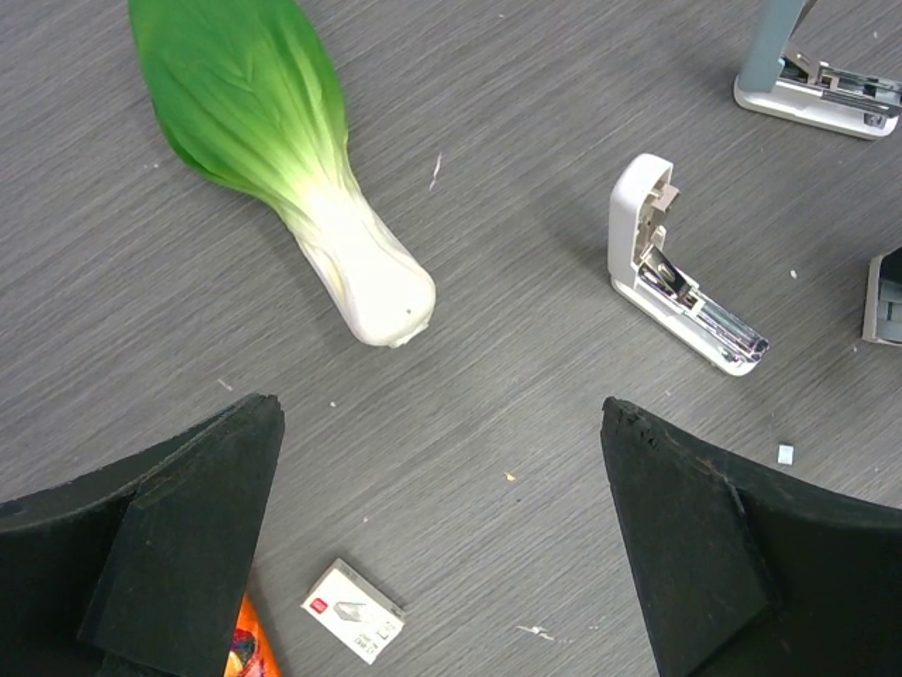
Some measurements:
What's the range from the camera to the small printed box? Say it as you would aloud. Twelve inches
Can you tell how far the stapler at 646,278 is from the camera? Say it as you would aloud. Thirteen inches
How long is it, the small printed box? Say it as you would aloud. Two inches
